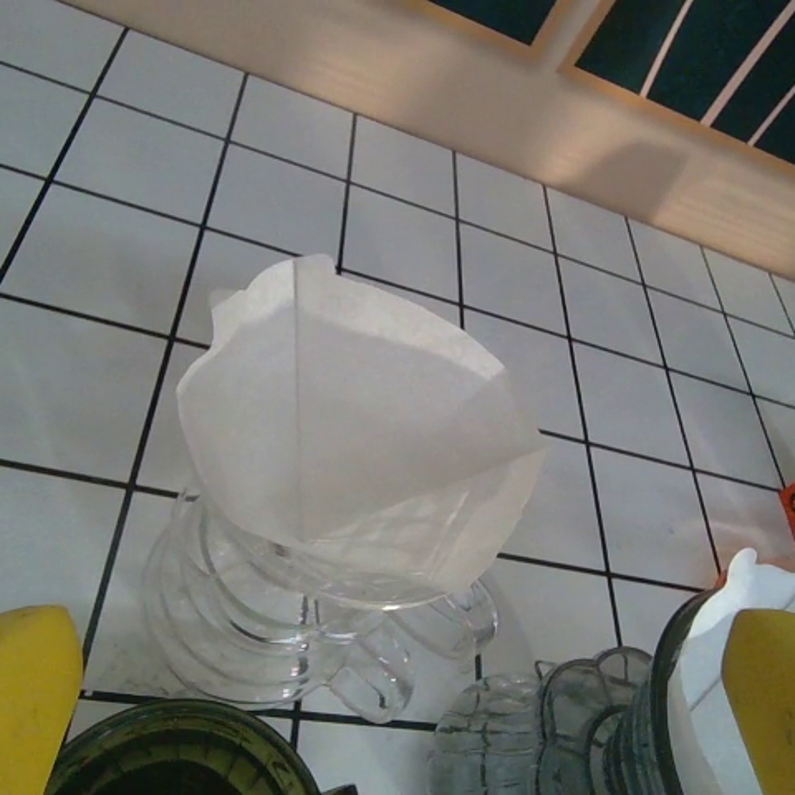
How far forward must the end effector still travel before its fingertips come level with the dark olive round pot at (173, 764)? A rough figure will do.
8 cm
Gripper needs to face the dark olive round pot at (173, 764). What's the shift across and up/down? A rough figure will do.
left 8 cm and down 14 cm
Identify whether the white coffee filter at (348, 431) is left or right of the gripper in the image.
left
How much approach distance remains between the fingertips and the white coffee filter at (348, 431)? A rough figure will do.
13 cm
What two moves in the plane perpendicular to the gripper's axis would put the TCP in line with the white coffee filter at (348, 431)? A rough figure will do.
left 2 cm and down 4 cm
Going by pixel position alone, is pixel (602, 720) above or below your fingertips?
below
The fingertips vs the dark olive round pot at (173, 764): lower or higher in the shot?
higher
